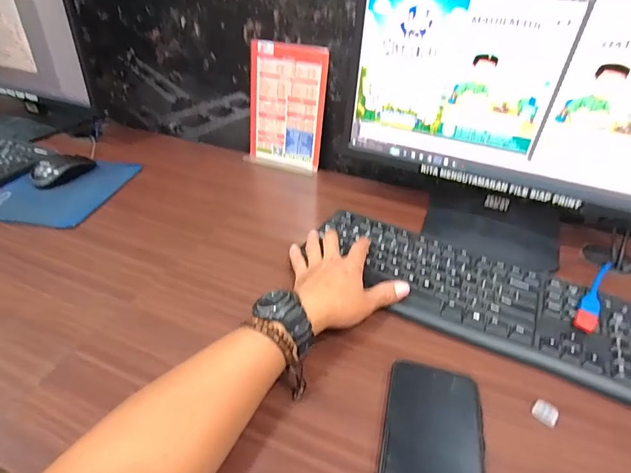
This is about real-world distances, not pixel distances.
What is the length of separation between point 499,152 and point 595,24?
0.545 feet

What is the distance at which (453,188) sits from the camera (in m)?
0.66

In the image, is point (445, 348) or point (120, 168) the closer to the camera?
point (445, 348)

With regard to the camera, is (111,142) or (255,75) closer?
(255,75)

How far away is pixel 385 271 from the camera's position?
46.7cm

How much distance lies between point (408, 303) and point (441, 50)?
1.074 ft

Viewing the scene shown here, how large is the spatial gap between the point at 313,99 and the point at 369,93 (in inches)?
6.27

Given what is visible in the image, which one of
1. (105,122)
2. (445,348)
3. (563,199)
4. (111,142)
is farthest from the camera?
(105,122)

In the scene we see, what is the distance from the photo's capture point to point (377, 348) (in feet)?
1.29

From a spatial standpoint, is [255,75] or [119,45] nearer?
[255,75]

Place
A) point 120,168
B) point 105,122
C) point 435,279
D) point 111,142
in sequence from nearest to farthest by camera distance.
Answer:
point 435,279
point 120,168
point 111,142
point 105,122

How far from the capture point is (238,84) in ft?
2.45

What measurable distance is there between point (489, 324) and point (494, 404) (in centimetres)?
8.6

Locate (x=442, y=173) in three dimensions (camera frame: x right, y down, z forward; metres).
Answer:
(0.189, -0.094, 0.561)

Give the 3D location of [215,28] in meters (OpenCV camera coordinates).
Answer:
(-0.188, -0.389, 0.700)

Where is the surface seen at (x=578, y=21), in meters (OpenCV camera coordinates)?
(0.290, -0.237, 0.414)

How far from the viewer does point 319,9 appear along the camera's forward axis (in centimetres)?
61.6

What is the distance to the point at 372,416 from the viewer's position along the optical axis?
1.105ft

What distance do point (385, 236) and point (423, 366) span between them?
8.01 inches

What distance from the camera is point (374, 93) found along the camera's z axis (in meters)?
0.55

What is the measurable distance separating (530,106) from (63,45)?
784 millimetres

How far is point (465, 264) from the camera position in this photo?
48.3cm

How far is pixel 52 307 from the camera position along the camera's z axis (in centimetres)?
45.0
